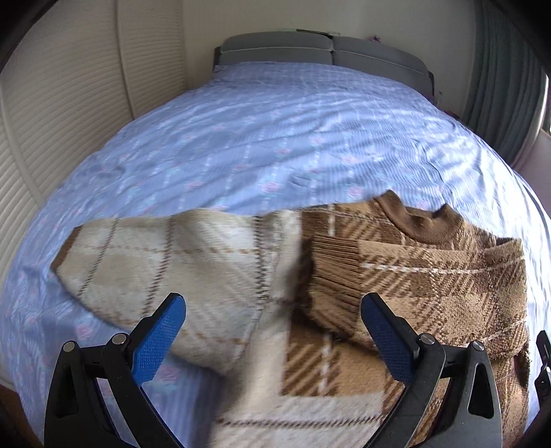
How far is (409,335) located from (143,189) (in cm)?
33.6

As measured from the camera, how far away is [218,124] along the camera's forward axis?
409 mm

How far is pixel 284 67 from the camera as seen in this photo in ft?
3.478

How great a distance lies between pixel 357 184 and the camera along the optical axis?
252mm

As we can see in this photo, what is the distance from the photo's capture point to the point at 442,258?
0.176 m

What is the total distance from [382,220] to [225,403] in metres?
0.222

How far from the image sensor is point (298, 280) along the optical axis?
17.3 cm

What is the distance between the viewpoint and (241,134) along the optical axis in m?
0.361

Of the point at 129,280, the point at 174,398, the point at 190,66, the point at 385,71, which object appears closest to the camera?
the point at 174,398

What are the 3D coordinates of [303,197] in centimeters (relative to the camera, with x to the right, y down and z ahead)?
(3.5, -4.2, 24.0)

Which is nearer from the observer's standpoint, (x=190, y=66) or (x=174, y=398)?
(x=174, y=398)

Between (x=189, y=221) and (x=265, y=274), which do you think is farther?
(x=189, y=221)

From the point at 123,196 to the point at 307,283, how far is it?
288 mm

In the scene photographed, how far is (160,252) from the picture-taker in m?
0.194

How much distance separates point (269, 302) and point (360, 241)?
10.3cm

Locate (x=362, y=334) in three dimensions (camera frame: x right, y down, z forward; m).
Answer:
(0.069, 0.076, 0.139)

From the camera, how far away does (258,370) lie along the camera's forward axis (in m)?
0.124

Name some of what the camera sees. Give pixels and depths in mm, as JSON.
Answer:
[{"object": "brown-and-cream plaid sweater", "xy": [395, 269], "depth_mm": 173}, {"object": "blue floral bedsheet", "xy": [261, 137], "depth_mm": 344}]
